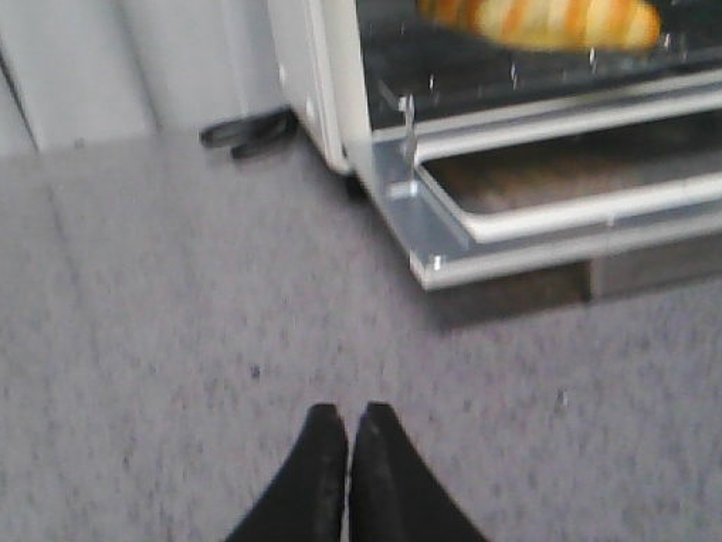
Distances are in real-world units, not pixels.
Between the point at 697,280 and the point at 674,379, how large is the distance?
0.238 ft

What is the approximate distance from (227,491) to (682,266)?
208mm

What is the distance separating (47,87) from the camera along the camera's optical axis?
59.1 cm

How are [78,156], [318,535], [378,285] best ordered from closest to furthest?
[318,535]
[378,285]
[78,156]

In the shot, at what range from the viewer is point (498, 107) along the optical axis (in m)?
0.42

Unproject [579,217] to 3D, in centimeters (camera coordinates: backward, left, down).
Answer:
(-29.8, -9.2, -2.3)

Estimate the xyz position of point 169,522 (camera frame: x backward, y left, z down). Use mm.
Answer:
(-223, 60, 79)

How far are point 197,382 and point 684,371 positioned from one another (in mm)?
186

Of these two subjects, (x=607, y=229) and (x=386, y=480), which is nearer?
(x=386, y=480)

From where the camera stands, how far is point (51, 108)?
23.59 inches

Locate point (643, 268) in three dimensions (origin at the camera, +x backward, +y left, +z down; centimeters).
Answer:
(-29.8, -11.9, -0.1)

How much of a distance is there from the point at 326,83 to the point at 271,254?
9.7 cm

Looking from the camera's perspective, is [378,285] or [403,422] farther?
[378,285]

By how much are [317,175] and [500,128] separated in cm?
13.6

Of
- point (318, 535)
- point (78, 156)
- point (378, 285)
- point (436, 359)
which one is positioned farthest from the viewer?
point (78, 156)

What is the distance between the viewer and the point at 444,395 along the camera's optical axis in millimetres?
260

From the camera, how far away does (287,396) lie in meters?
0.27

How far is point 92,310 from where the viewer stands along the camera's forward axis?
34.8 centimetres

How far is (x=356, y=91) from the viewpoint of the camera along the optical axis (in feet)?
1.26

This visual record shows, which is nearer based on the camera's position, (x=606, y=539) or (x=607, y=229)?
(x=606, y=539)

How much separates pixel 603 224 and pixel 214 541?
0.630 ft

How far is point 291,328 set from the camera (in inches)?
12.26

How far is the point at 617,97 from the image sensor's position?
0.42m
